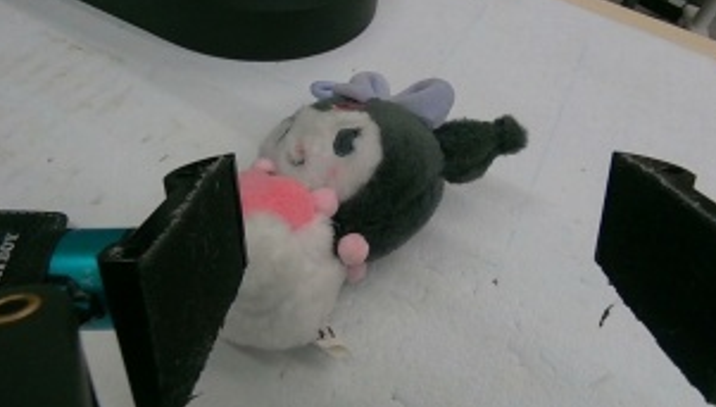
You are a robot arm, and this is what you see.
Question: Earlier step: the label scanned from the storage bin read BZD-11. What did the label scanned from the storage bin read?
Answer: The storage bin's label read BZD-11.

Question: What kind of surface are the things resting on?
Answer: A white, slightly marked flat surface

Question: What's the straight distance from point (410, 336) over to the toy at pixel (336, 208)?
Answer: 5.6 centimeters

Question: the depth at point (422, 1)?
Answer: 34.2 centimeters

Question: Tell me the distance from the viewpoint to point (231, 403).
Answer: 16.2 centimeters

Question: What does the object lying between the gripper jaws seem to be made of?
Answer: Soft plush fabric

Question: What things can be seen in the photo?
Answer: A plush character with a purple bow, two black gripper jaws, and a dark rounded object at the top edge are in view.

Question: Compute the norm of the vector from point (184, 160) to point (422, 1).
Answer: 20.1 centimeters

